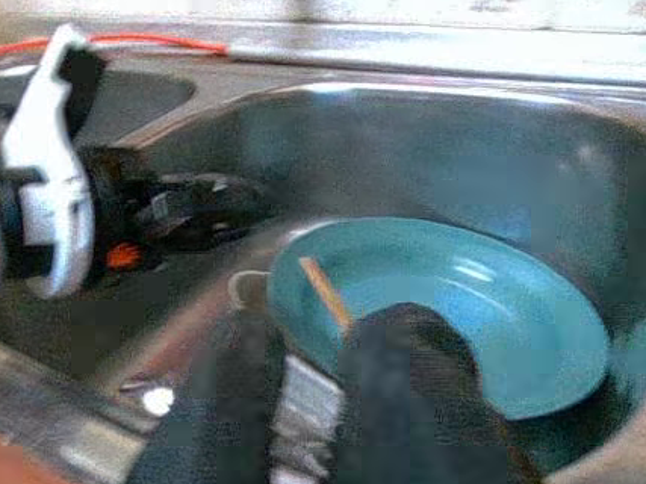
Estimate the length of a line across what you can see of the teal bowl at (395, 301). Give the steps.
Real span ~ 23.2 cm
Edge pixels: (271, 271), (607, 353)
Span in pixels = sqrt((607 - 271)**2 + (353 - 271)**2) = 346 px
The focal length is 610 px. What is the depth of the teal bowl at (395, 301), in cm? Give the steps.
Depth = focal length * real span / span in pixels = 610 * 23.2 / 346 = 40.9 cm
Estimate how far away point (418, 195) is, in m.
0.52
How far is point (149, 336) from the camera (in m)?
0.47
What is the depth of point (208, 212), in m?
0.29
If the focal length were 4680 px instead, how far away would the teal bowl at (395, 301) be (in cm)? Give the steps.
Depth = focal length * real span / span in pixels = 4680 * 23.2 / 346 = 313.8 cm
